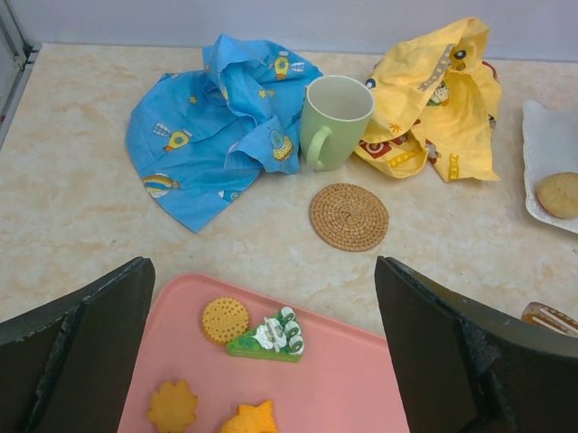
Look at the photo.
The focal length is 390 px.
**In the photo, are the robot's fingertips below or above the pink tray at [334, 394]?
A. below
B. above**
B

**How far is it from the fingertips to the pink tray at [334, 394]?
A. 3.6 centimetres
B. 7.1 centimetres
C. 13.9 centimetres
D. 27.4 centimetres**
D

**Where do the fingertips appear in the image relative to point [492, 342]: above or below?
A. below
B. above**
B

